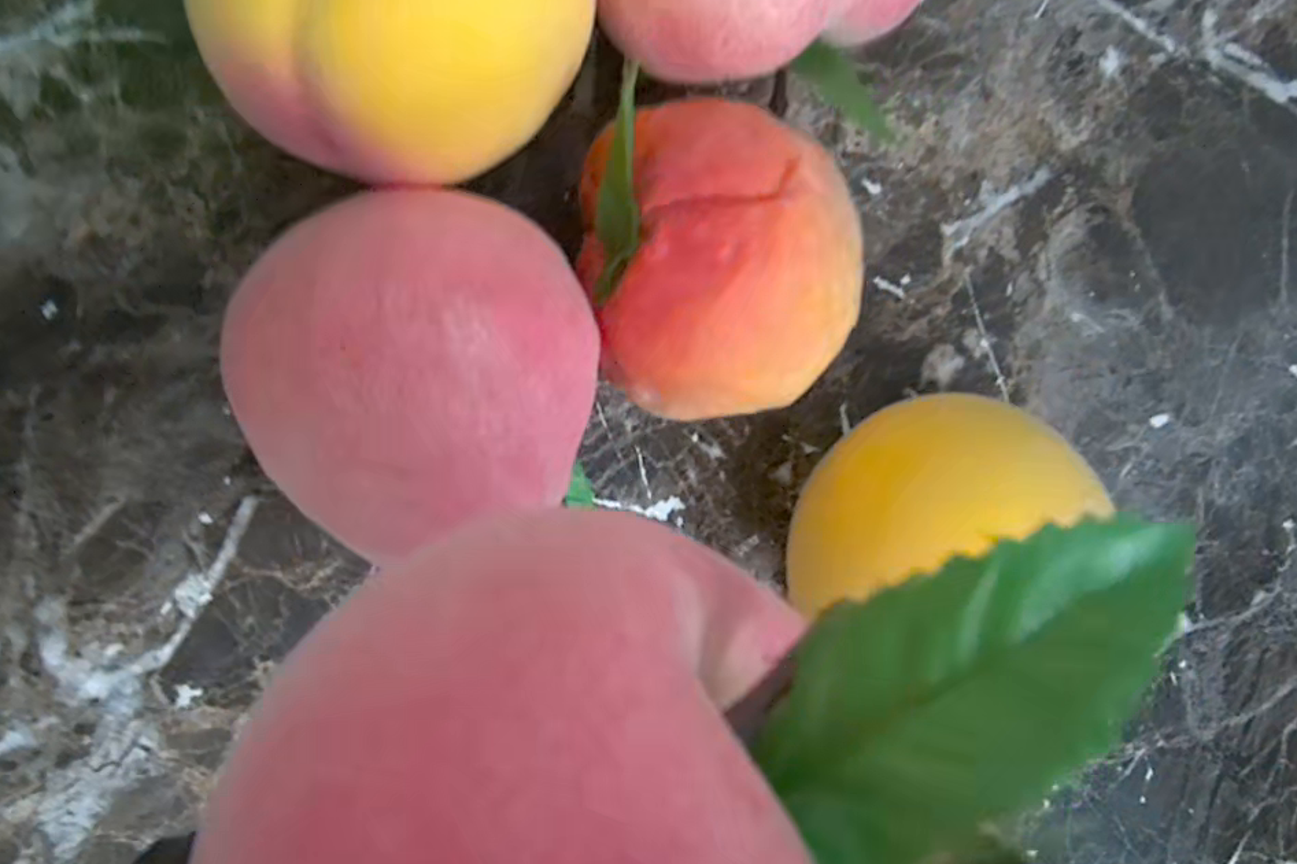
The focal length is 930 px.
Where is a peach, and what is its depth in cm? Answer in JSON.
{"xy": [411, 338], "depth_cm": 16.5}
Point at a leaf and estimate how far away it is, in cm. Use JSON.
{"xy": [970, 686], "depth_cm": 7.7}
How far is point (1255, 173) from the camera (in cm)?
30.0
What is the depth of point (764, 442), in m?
0.256
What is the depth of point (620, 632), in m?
0.076
